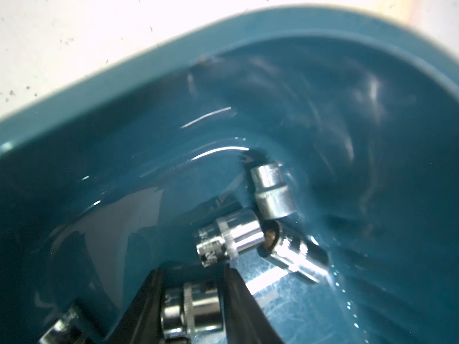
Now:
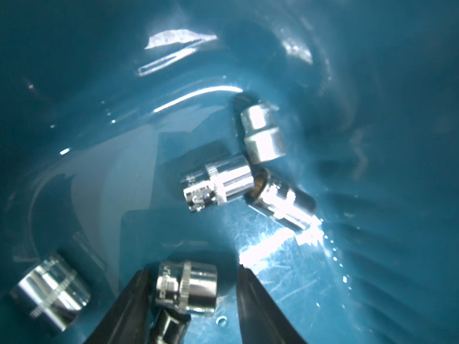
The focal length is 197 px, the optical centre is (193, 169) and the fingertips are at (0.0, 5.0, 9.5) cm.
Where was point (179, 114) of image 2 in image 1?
[193, 169]
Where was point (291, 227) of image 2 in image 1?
[305, 280]
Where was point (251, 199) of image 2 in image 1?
[264, 251]
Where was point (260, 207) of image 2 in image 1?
[274, 259]
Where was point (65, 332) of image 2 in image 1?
out of view
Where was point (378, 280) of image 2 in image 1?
[396, 339]
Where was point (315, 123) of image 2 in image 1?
[323, 183]
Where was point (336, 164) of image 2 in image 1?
[345, 221]
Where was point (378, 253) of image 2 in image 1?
[394, 313]
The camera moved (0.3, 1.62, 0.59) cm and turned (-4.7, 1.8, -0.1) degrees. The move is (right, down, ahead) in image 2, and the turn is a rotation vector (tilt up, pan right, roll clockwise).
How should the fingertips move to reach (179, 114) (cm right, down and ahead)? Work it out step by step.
In image 1: (193, 169)
Lens distortion: small
Without the rotation = (193, 169) rotated by (4.7, -1.8, 0.1) degrees = (187, 153)
Shift in y = 153 - 114 = 39 px
Pixels from centre = 153 - 169 = -16 px
Depth = (focal length · move down - pixels from centre · move ahead) / shift = (197 · 1.62 - (-16) · 0.59) / 39 = (319.14 - (-9.44)) / 39 = 328.58 / 39 = 8.4 cm
Right of the camera = (x - centre x) · depth / focal length = (179 - 193) · 8.4 / 197 = -0.6 cm
Down from the camera = (y - centre y) · depth / focal length = (114 - 169) · 8.4 / 197 = -2.3 cm
Offset = (right, down, depth) - fingertips = (-0.6, -2.3, 8.4) - (0.0, 5.0, 9.5) = (-0.6, -7.3, -1.1) cm
Is that point where the fingertips would close? no
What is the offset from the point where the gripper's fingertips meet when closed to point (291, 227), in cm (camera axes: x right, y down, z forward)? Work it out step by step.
In image 1: (305, 280)
Lens distortion: small, but non-square pixels can throw off triangulation
Depth by eye ≈ 8.8 cm
Right of the camera ≈ 4.4 cm
Down from the camera ≈ 2.4 cm
Offset = (right, down, depth) - fingertips = (4.4, 2.4, 8.8) - (0.0, 5.0, 9.5) = (4.4, -2.6, -0.7) cm
Is that point where the fingertips would close? no
